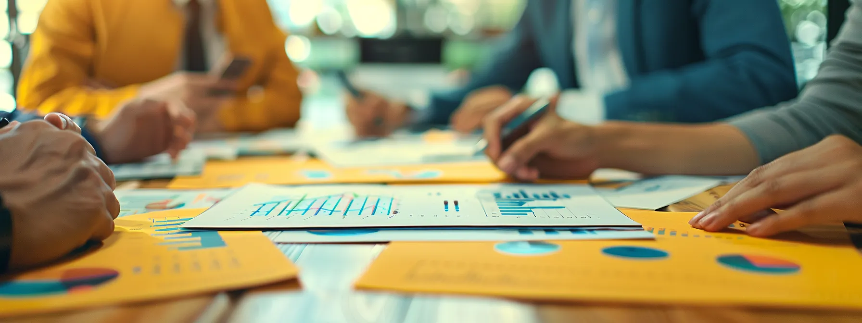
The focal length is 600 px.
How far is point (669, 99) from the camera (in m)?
0.622
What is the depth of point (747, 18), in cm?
60.1
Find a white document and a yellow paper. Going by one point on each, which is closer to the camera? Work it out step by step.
White document: at (411, 208), depth ≈ 38.0 cm
Yellow paper: at (328, 172), depth ≈ 53.3 cm
Comparison: 38.0 < 53.3
Closer: white document
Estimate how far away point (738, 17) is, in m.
0.603
